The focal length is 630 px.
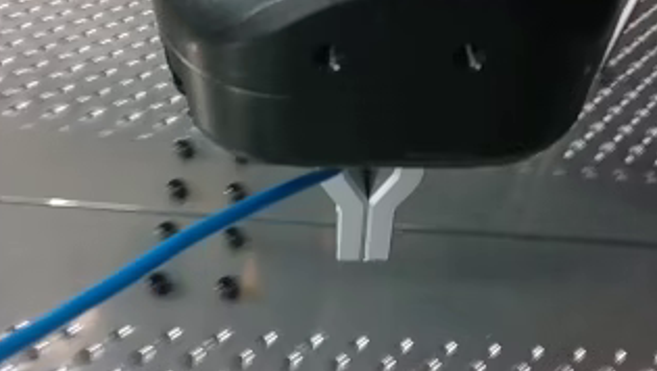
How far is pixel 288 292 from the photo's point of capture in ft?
0.94

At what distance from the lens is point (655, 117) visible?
43.6 centimetres

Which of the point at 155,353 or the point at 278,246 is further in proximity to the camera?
the point at 278,246

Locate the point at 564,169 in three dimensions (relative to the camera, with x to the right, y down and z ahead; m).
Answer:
(0.140, -0.009, 0.381)

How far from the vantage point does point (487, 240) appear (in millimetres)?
328

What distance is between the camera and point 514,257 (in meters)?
0.32

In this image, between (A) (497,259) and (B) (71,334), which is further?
(A) (497,259)

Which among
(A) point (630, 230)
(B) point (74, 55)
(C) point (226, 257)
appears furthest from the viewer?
(B) point (74, 55)

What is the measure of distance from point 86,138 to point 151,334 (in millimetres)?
130

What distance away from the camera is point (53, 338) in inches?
9.90

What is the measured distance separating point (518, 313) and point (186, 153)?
7.37 inches

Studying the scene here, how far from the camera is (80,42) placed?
40.0cm

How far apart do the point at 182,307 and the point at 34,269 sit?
0.07 m

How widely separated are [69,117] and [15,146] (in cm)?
3.4

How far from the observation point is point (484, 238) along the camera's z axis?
32.9 cm

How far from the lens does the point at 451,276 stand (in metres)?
0.31

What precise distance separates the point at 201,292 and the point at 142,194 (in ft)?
0.22

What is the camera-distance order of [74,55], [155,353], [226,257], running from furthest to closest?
[74,55] → [226,257] → [155,353]

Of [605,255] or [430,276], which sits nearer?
[430,276]

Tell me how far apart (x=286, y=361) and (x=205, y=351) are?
3.4 cm

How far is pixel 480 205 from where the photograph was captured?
1.137 feet

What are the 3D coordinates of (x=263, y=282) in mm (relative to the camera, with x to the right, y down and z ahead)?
(-30, 44, 288)

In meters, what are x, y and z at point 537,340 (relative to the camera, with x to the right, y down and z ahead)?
(0.095, 0.071, 0.287)
